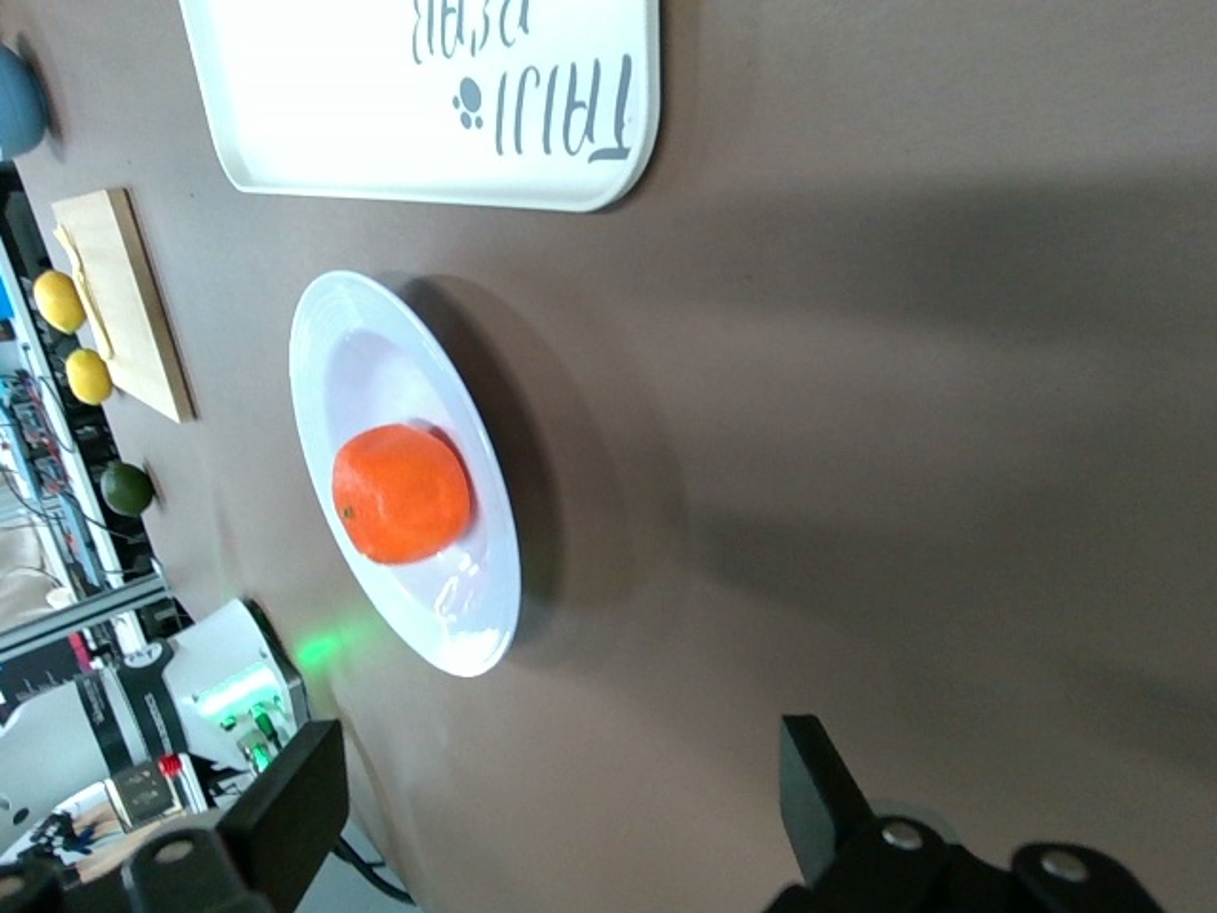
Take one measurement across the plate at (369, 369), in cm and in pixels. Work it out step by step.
Physical size ≈ 21.1 cm
Edge pixels: (326, 274), (484, 669)
Size in pixels = √((484 − 326)² + (669 − 274)²) = 425 px
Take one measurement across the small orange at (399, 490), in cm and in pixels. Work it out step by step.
Physical size ≈ 7.0 cm
Edge pixels: (379, 427), (422, 558)
Size in pixels = √((422 − 379)² + (558 − 427)²) = 138 px
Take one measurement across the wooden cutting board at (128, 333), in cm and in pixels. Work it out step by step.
Physical size ≈ 23.4 cm
Edge pixels: (86, 195), (152, 408)
Size in pixels = √((152 − 86)² + (408 − 195)²) = 223 px
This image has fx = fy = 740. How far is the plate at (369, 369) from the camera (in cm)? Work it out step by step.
Depth = focal length × physical size ÷ size in pixels = 740 × 21.1 ÷ 425 = 36.7 cm
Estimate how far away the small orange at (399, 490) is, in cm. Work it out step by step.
Depth = focal length × physical size ÷ size in pixels = 740 × 7.0 ÷ 138 = 37.5 cm
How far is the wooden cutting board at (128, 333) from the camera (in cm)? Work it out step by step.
Depth = focal length × physical size ÷ size in pixels = 740 × 23.4 ÷ 223 = 77.7 cm
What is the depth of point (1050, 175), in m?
0.161
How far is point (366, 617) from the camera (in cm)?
58.5
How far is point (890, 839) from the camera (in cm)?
10.3
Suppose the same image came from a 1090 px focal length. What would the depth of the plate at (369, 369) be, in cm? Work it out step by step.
Depth = focal length × physical size ÷ size in pixels = 1090 × 21.1 ÷ 425 = 54.1 cm
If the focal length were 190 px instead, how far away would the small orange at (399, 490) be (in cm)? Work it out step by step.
Depth = focal length × physical size ÷ size in pixels = 190 × 7.0 ÷ 138 = 9.6 cm
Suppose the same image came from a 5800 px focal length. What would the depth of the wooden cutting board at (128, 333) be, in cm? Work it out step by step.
Depth = focal length × physical size ÷ size in pixels = 5800 × 23.4 ÷ 223 = 608.6 cm
